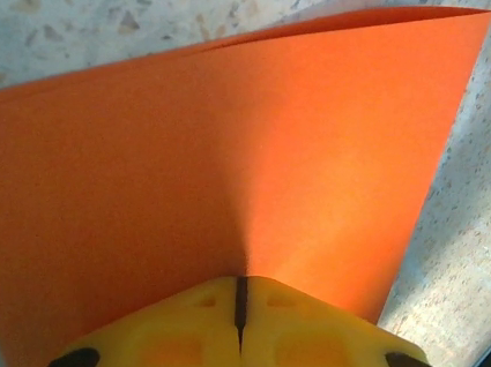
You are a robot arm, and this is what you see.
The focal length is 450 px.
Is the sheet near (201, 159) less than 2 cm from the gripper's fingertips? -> no
